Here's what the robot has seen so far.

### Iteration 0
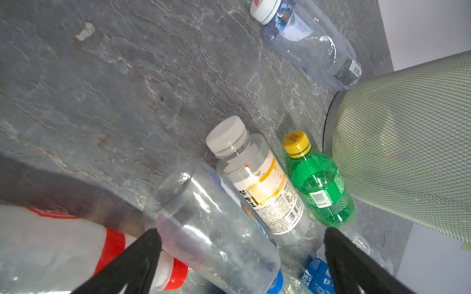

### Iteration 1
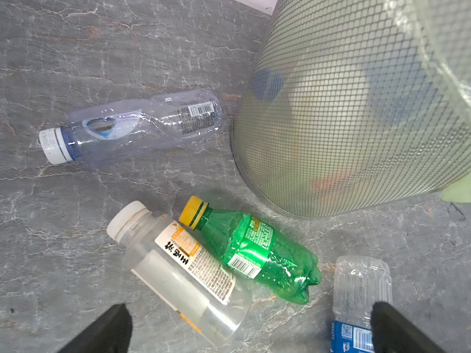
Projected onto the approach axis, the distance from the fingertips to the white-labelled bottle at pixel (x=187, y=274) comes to 9.9 centimeters.
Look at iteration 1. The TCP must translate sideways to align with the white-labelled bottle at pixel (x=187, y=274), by 5.0 centimeters left.
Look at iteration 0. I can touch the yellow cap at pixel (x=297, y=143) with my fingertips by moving 7.2 centimeters right, 0.0 centimeters up and 11.5 centimeters forward.
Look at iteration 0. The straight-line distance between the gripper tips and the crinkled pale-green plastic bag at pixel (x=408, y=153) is 23.6 centimeters.
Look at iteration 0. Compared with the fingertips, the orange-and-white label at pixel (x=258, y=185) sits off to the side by 2.0 centimeters right.
